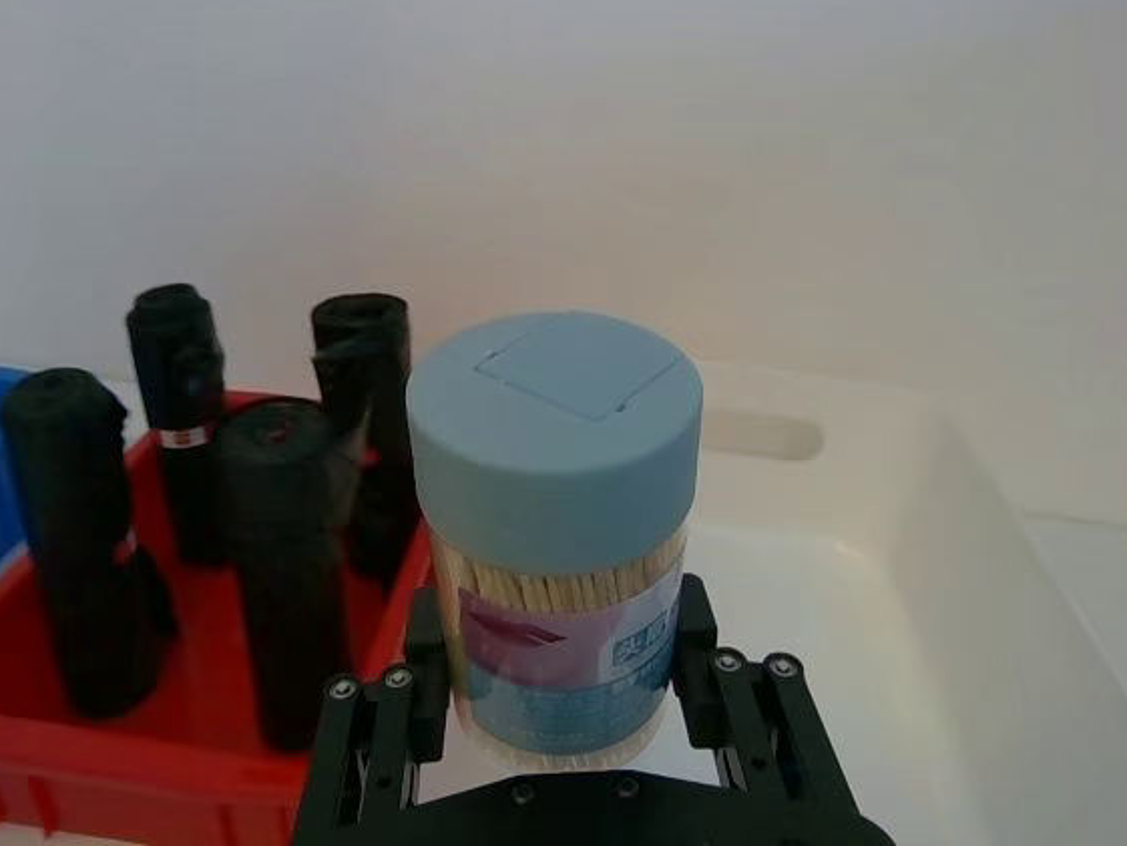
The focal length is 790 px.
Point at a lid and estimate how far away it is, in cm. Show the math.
Position in the image: (553, 423)
Edges: (414, 450), (697, 437)
Apparent size = sqrt((697 - 414)**2 + (450 - 437)**2) = 283 px
Physical size ~ 4.2 cm
Depth = focal length * physical size / apparent size = 790 * 4.2 / 283 = 11.7 cm
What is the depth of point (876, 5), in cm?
41.8
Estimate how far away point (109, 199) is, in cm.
53.8
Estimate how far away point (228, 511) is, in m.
0.29
